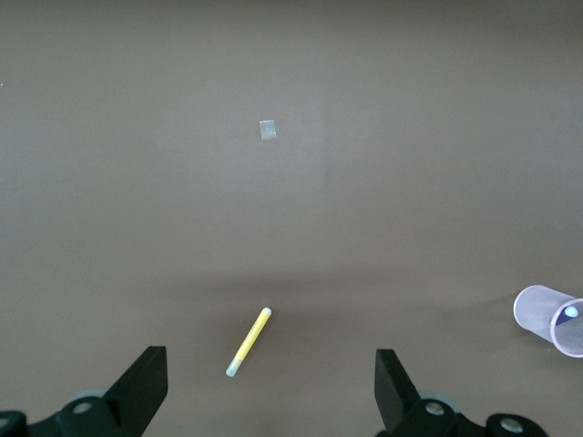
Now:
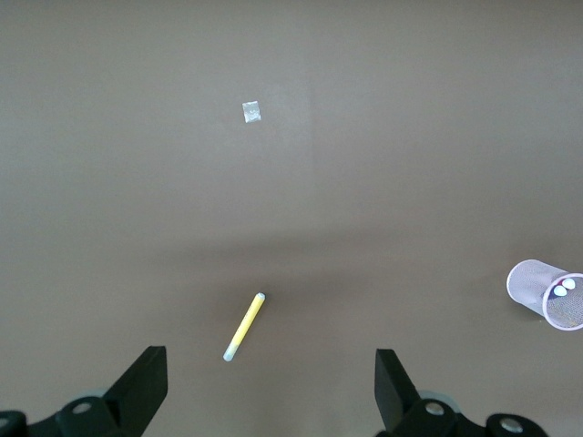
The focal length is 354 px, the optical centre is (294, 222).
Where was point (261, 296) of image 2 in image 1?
[268, 310]
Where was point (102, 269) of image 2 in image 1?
[111, 276]
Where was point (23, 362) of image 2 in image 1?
[23, 368]
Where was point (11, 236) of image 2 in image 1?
[26, 239]
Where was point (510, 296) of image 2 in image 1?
[518, 323]
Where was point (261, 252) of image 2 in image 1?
[270, 266]
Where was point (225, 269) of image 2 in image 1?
[233, 281]
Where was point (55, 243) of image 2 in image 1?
[67, 248]
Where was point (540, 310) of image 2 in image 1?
[549, 337]
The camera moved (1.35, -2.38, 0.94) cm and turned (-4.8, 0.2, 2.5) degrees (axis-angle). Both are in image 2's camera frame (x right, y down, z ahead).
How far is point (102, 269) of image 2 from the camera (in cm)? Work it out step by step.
Same point in image 1: (111, 276)
Lens distortion: small
Without the rotation = (111, 276) rotated by (4.8, -0.2, -2.5) degrees = (113, 254)
Disparity in y = 254 - 269 = -15 px
Pixels from centre = 254 - 222 = 32 px
Depth = (focal length * move down - pixels from centre * move ahead) / disparity = (354 * (-2.38) - 32 * 0.94) / (-15) = (-842.52 - 30.08) / (-15) = -872.6 / (-15) = 58.2 cm
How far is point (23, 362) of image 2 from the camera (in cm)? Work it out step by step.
Same point in image 1: (23, 368)
Lens distortion: small
Without the rotation = (23, 368) rotated by (4.8, -0.2, -2.5) degrees = (35, 346)
Disparity in y = 346 - 362 = -16 px
Pixels from centre = 346 - 222 = 124 px
Depth = (focal length * move down - pixels from centre * move ahead) / disparity = (354 * (-2.38) - 124 * 0.94) / (-16) = (-842.52 - 116.56) / (-16) = -959.08 / (-16) = 59.9 cm
